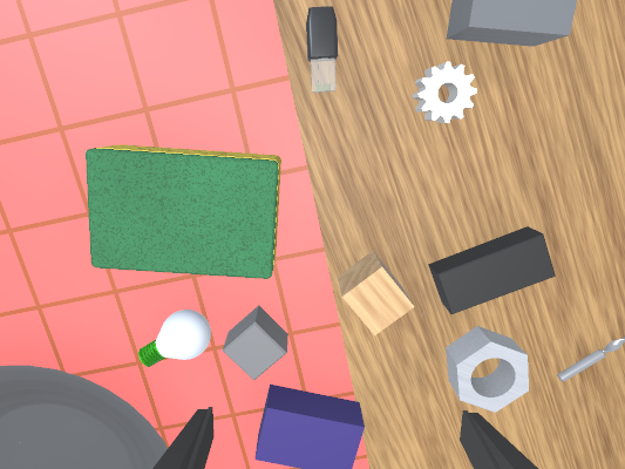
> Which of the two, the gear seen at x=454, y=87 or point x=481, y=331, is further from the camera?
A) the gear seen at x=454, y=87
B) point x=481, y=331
B
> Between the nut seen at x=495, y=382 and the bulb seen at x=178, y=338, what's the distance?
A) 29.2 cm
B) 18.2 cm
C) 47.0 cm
B
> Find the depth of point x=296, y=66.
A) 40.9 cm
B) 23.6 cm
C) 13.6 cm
B
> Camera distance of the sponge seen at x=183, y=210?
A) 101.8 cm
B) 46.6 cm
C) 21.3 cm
C
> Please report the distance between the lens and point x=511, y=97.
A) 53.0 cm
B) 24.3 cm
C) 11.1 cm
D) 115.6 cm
B
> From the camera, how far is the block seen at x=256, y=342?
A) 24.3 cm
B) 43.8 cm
A
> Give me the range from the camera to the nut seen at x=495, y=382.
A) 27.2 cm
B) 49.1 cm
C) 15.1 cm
A
